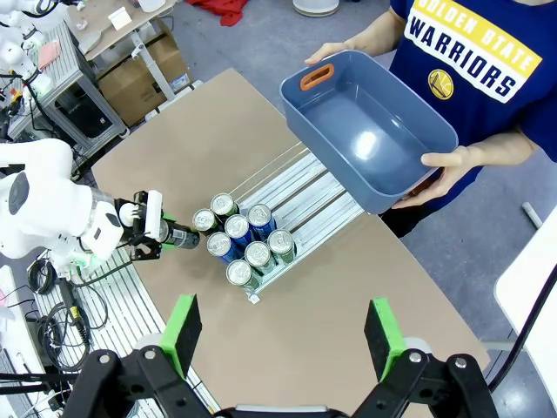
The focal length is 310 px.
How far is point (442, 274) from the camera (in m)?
1.555
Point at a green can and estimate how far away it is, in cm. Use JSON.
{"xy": [281, 243], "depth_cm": 62.9}
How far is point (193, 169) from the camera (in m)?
0.876
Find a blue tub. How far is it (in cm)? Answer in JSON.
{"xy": [359, 117], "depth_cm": 59.6}
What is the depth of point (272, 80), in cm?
202.7
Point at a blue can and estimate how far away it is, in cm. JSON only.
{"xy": [259, 217], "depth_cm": 65.2}
